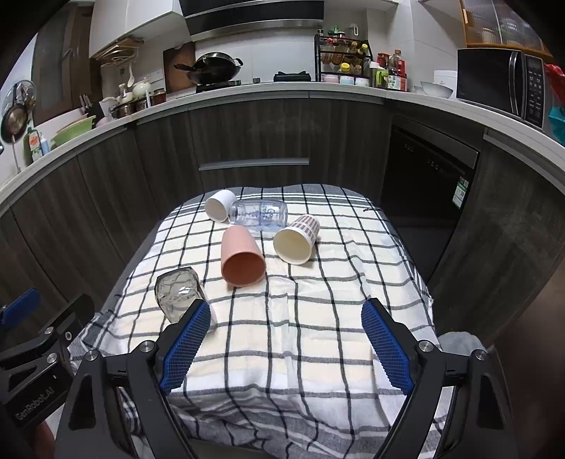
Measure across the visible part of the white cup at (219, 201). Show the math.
True size ≈ 8.2 cm
Endpoints: (211, 219), (226, 189)
Size in the image = √((226 - 211)² + (219 - 189)²) = 34 px
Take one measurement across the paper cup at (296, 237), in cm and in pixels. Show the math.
True size ≈ 6.6 cm
Endpoints: (278, 232), (313, 243)
Size in the image = √((313 - 278)² + (243 - 232)²) = 37 px
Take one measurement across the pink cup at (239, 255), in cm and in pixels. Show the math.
True size ≈ 6.9 cm
Endpoints: (221, 255), (262, 255)
Size in the image = 262 - 221 = 41 px
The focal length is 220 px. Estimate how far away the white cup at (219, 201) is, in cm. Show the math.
Distance from the camera = focal length × true size / size in the image = 220 × 8.2 / 34 = 53.1 cm
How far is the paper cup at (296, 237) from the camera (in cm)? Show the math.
Distance from the camera = focal length × true size / size in the image = 220 × 6.6 / 37 = 39.2 cm
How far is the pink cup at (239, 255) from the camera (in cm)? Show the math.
Distance from the camera = focal length × true size / size in the image = 220 × 6.9 / 41 = 37.0 cm
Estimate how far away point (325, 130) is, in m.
0.932
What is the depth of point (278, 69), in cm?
114.7
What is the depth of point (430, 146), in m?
0.567
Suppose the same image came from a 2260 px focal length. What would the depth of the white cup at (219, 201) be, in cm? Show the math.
Distance from the camera = focal length × true size / size in the image = 2260 × 8.2 / 34 = 545.1 cm
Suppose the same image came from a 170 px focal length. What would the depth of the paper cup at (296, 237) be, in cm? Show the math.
Distance from the camera = focal length × true size / size in the image = 170 × 6.6 / 37 = 30.3 cm
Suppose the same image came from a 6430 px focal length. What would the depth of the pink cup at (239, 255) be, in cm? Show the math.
Distance from the camera = focal length × true size / size in the image = 6430 × 6.9 / 41 = 1082.1 cm
